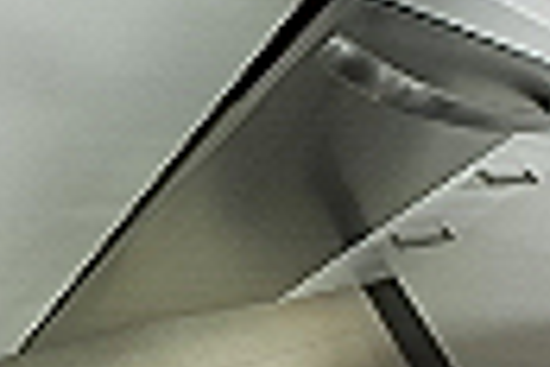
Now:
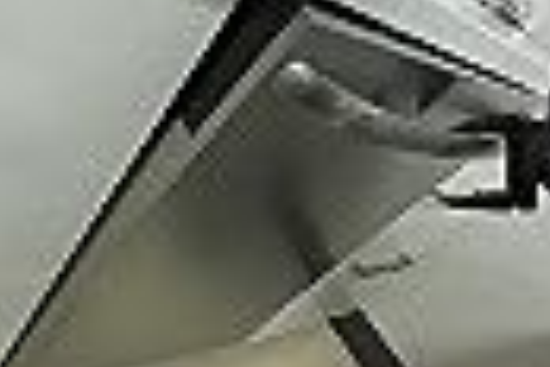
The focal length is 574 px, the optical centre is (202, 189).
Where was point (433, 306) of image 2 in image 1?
[468, 282]
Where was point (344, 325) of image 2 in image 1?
[377, 292]
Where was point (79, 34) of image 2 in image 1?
[144, 28]
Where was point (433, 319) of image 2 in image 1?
[466, 294]
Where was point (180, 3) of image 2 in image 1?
[241, 0]
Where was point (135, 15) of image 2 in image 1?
[198, 11]
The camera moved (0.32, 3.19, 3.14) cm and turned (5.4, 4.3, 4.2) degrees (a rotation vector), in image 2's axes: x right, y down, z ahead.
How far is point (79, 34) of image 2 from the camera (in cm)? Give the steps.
Match in image 1: (144, 28)
Lens distortion: small
Without the rotation = (144, 28) rotated by (-5.4, -4.3, -4.2) degrees = (92, 90)
Parallax in y = 90 - 34 = 56 px
Pixels from centre = 90 - 189 = -99 px
Depth = (focal length · move down - pixels from centre · move ahead) / parallax = (574 · 3.19 - (-99) · 3.14) / 56 = (1831.06 - (-310.86)) / 56 = 2141.92 / 56 = 38.2 cm
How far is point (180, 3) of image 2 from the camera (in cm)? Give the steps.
Match in image 1: (241, 0)
Lens distortion: small
Without the rotation = (241, 0) rotated by (-5.4, -4.3, -4.2) degrees = (186, 58)
Parallax in y = 58 - 3 = 55 px
Pixels from centre = 58 - 189 = -131 px
Depth = (focal length · move down - pixels from centre · move ahead) / parallax = (574 · 3.19 - (-131) · 3.14) / 55 = (1831.06 - (-411.34)) / 55 = 2242.4 / 55 = 40.8 cm
